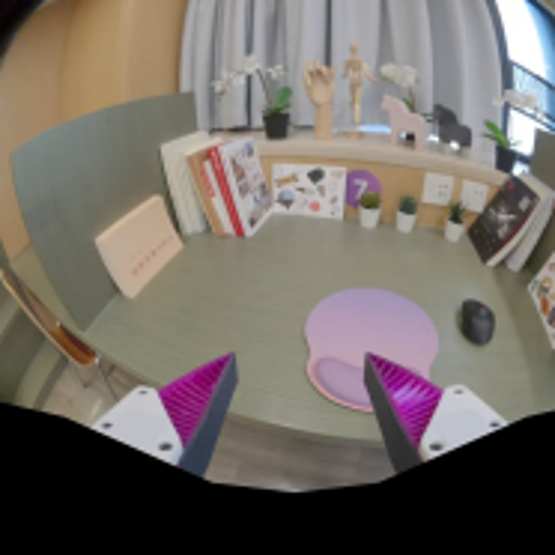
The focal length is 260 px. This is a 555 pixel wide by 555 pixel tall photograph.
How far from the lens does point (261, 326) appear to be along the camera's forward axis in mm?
445

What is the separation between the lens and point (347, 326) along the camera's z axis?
42.1 centimetres

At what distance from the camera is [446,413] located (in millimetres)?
75

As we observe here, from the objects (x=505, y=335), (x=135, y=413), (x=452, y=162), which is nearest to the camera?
(x=135, y=413)

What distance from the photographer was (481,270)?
0.499 m

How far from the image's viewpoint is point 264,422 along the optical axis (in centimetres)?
31.3

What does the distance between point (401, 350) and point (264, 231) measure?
0.471m

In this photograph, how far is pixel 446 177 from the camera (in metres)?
0.563

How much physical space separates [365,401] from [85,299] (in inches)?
21.62

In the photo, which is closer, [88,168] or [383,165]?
[88,168]

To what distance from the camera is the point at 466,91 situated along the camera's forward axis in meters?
0.593

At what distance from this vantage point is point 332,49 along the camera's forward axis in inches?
26.90

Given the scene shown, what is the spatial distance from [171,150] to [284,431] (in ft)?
2.149

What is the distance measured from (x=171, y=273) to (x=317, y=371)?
16.00 inches

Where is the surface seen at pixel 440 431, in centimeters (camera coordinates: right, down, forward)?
(5.5, 5.7, 6.6)

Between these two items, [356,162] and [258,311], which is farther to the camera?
[356,162]

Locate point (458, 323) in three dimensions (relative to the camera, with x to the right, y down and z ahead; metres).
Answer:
(0.330, 0.094, 0.394)

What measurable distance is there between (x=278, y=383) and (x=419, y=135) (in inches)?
28.02

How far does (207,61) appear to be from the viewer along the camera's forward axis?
79.0cm

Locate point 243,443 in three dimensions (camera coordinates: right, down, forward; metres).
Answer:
(-0.151, 0.681, 0.903)

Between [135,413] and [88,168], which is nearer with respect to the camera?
[135,413]

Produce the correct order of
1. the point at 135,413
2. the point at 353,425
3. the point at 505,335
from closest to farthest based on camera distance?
the point at 135,413 < the point at 353,425 < the point at 505,335

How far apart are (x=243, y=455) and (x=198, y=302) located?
2.472 ft
